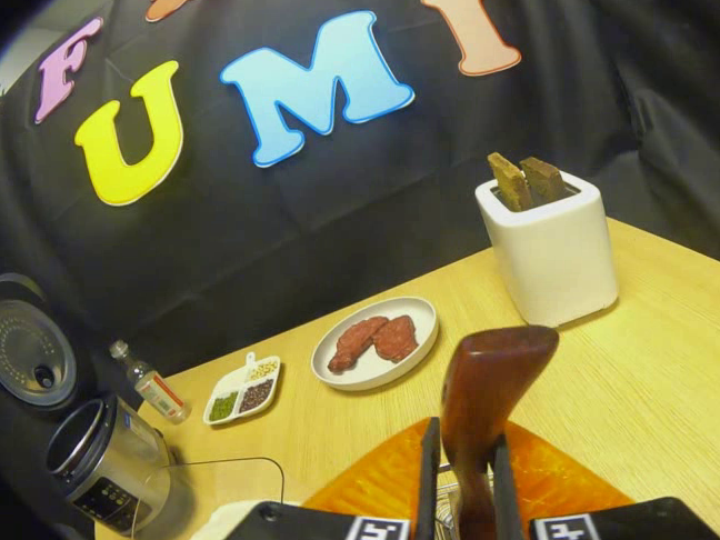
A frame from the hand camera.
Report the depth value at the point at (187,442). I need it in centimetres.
49.7 centimetres

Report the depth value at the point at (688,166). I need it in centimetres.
49.8 centimetres

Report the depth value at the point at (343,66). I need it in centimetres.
65.1 centimetres

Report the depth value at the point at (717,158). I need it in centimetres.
41.2 centimetres

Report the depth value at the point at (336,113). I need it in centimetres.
68.4 centimetres

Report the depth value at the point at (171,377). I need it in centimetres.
81.6 centimetres

